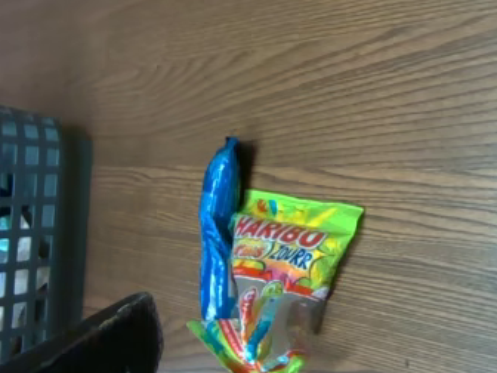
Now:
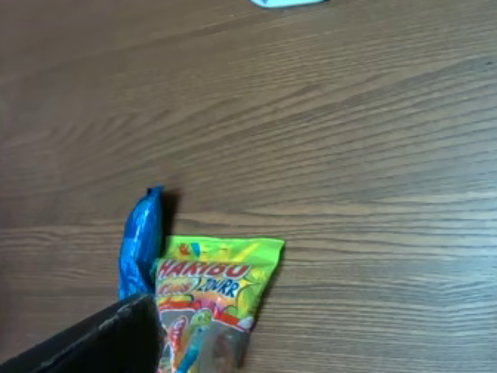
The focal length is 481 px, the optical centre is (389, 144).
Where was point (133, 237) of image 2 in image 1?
[210, 192]
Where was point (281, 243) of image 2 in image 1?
[360, 211]
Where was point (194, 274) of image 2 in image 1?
[268, 238]
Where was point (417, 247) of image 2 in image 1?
out of view
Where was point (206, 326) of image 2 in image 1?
[278, 297]
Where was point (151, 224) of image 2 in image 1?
[226, 179]
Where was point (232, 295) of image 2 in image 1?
[305, 266]
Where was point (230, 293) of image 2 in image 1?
[302, 265]
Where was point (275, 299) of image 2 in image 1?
[353, 270]
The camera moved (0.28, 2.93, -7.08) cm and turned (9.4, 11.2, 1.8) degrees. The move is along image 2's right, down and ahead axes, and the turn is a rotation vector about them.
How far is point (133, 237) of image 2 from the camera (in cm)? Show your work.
Match in image 1: (210, 192)
Lens distortion: small
Without the rotation = (210, 192) rotated by (-9.4, -11.2, -1.8) degrees = (87, 291)
Disparity in y = 291 - 237 = 54 px
Pixels from centre = 291 - 144 = 147 px
Depth = (focal length · move down - pixels from centre · move ahead) / disparity = (481 · 2.93 - 147 · (-7.08)) / 54 = (1409.33 - (-1040.76)) / 54 = 2450.09 / 54 = 45.4 cm
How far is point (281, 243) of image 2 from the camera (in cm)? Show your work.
Match in image 1: (360, 211)
Lens distortion: small
Without the rotation = (360, 211) rotated by (-9.4, -11.2, -1.8) degrees = (264, 300)
Disparity in y = 300 - 243 = 57 px
Pixels from centre = 300 - 144 = 156 px
Depth = (focal length · move down - pixels from centre · move ahead) / disparity = (481 · 2.93 - 156 · (-7.08)) / 57 = (1409.33 - (-1104.48)) / 57 = 2513.81 / 57 = 44.1 cm
